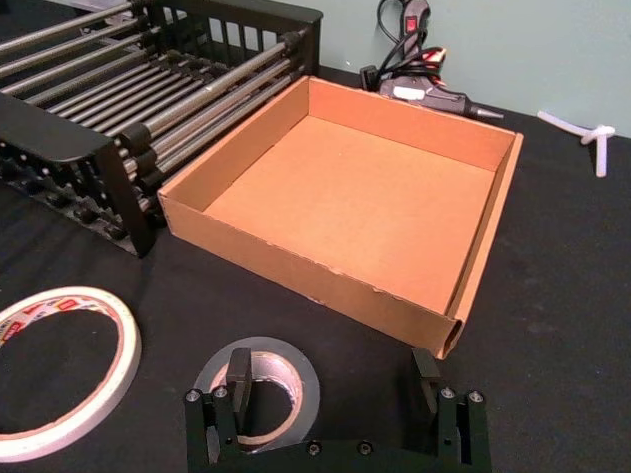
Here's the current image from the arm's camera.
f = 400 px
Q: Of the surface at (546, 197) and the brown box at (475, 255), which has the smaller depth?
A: The brown box at (475, 255).
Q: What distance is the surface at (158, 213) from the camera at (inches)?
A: 10.7 inches.
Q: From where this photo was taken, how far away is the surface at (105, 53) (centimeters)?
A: 40.2 centimeters.
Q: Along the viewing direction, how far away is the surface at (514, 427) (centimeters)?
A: 19.5 centimeters.
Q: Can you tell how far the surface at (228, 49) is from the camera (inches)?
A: 16.6 inches.
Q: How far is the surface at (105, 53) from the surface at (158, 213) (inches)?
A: 9.4 inches.
